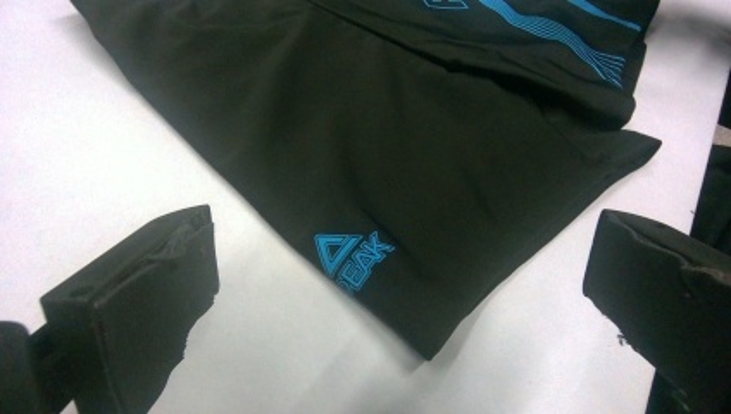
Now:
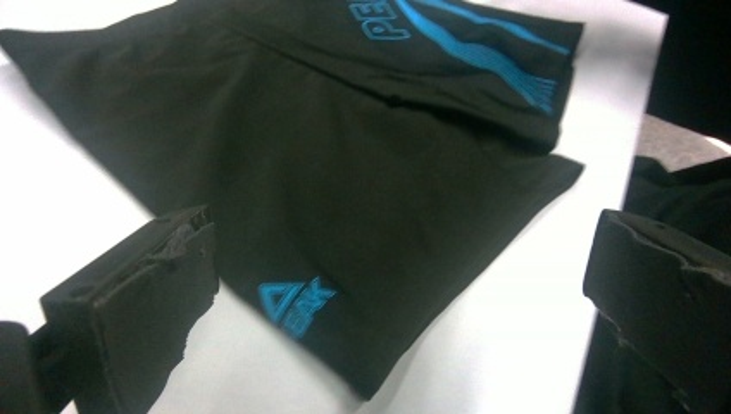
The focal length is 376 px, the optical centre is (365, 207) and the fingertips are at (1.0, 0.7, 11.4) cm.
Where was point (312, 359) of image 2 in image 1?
[369, 315]
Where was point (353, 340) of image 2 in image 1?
[413, 297]
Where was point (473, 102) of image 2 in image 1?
[539, 70]
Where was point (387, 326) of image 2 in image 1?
[449, 287]
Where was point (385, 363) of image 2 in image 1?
[447, 323]
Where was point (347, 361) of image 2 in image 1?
[406, 319]
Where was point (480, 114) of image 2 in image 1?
[546, 82]
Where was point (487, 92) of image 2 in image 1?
[553, 61]
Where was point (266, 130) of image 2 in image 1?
[322, 87]
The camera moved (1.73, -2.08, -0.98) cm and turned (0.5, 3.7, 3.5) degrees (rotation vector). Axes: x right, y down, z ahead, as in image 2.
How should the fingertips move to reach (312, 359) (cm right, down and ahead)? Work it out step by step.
In image 1: (369, 315)
Lens distortion: small
With the camera's turn undone = (369, 315) rotated by (-0.5, -3.7, -3.5) degrees = (351, 319)
Parallax in y = 319 - 359 = -40 px
Pixels from centre = 319 - 207 = 112 px
Depth = (focal length × move down - pixels from centre × move ahead) / parallax = (376 × (-2.08) - 112 × (-0.98)) / (-40) = (-782.08 - (-109.76)) / (-40) = -672.32 / (-40) = 16.8 cm
Right of the camera = (x - centre x) × depth / focal length = (312 - 365) × 16.8 / 376 = -2.4 cm
Down from the camera = (y - centre y) × depth / focal length = (359 - 207) × 16.8 / 376 = 6.8 cm
Offset = (right, down, depth) - fingertips = (-2.4, 6.8, 16.8) - (1.0, 0.7, 11.4) = (-3.4, 6.1, 5.4) cm
Is that point where the fingertips would close? no
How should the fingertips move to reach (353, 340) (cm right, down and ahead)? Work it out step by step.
In image 1: (413, 297)
Lens distortion: small
With the camera's turn undone = (413, 297) rotated by (-0.5, -3.7, -3.5) degrees = (394, 298)
Parallax in y = 298 - 340 = -42 px
Pixels from centre = 298 - 207 = 91 px
Depth = (focal length × move down - pixels from centre × move ahead) / parallax = (376 × (-2.08) - 91 × (-0.98)) / (-42) = (-782.08 - (-89.18)) / (-42) = -692.9 / (-42) = 16.5 cm
Right of the camera = (x - centre x) × depth / focal length = (353 - 365) × 16.5 / 376 = -0.5 cm
Down from the camera = (y - centre y) × depth / focal length = (340 - 207) × 16.5 / 376 = 5.8 cm
Offset = (right, down, depth) - fingertips = (-0.5, 5.8, 16.5) - (1.0, 0.7, 11.4) = (-1.5, 5.1, 5.1) cm
Is that point where the fingertips would close? no
